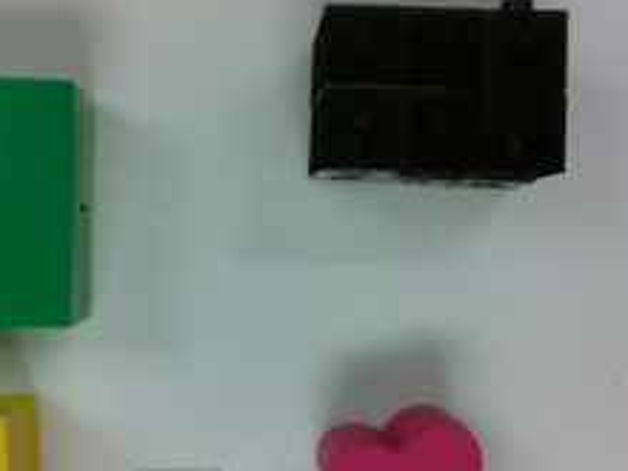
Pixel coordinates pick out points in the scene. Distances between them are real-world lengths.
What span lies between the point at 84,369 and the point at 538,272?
0.129m

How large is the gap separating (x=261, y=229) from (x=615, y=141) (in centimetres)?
10.1

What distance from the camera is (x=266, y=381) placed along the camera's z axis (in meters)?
0.243

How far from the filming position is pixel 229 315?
24.2 centimetres

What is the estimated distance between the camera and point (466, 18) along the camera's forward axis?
0.210m

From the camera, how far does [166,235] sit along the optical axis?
241 millimetres

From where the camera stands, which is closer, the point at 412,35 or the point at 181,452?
the point at 412,35

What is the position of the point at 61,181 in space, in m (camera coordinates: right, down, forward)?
(-0.061, -0.013, 0.210)

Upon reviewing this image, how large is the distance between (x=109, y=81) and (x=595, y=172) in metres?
0.136

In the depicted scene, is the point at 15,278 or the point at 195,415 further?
the point at 195,415

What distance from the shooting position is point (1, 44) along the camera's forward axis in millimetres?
236

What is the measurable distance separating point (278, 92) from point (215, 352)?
74 millimetres

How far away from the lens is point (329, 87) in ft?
0.684

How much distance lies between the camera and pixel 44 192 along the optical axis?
210 millimetres

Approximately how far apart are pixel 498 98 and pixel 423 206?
0.045 metres

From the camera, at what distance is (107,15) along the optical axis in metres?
0.238

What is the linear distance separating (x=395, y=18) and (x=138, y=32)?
73 mm

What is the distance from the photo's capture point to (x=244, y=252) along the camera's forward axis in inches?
9.54

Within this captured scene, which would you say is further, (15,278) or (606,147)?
(606,147)

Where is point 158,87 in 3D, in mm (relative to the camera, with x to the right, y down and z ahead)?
(-43, -41, 240)

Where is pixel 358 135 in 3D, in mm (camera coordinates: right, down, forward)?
(10, -24, 209)
